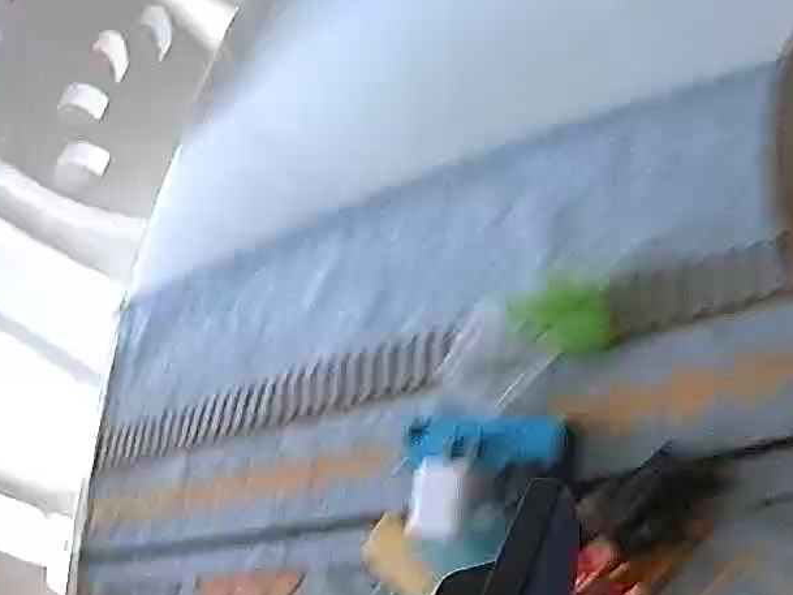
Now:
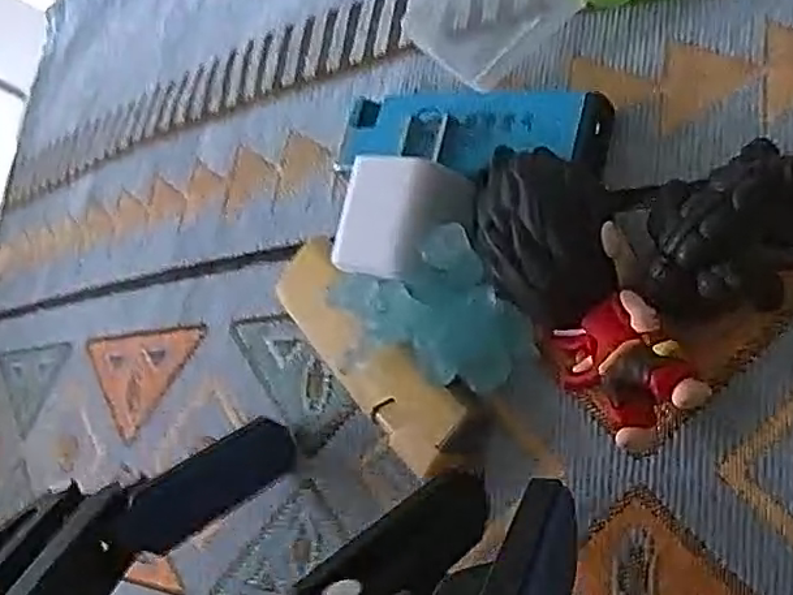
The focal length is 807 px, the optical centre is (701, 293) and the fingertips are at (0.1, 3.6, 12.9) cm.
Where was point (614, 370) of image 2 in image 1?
[594, 584]
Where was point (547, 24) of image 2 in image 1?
[533, 370]
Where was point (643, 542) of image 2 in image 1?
out of view
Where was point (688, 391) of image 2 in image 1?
[636, 592]
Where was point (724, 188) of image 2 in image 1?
[650, 472]
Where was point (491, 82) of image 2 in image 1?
[500, 410]
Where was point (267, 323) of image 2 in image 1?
[356, 570]
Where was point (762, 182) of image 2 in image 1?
[672, 469]
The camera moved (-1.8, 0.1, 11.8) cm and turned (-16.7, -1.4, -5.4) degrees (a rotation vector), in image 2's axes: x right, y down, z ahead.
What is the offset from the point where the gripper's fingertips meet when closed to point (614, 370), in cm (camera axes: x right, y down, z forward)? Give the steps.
Match in image 1: (594, 584)
Lens distortion: too large to triangulate
Depth ≈ 15.9 cm
Right of the camera = (x − centre x) × depth / focal length = (614 − 701) × 15.9 / 807 = -1.7 cm
Down from the camera = (y − centre y) × depth / focal length = (370 − 293) × 15.9 / 807 = 1.5 cm
From the fingertips = (right, down, depth) − fingertips = (-1.7, 1.5, 15.9) − (0.1, 3.6, 12.9) = (-1.8, -2.1, 3.0) cm
Between the fingers? no
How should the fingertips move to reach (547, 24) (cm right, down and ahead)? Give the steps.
Match in image 1: (533, 370)
Lens distortion: too large to triangulate
Depth ≈ 19.4 cm
Right of the camera ≈ -3.9 cm
Down from the camera ≈ -6.9 cm
From the fingertips = (right, down, depth) − fingertips = (-3.9, -6.9, 19.4) − (0.1, 3.6, 12.9) = (-4.0, -10.5, 6.5) cm
Between the fingers? no
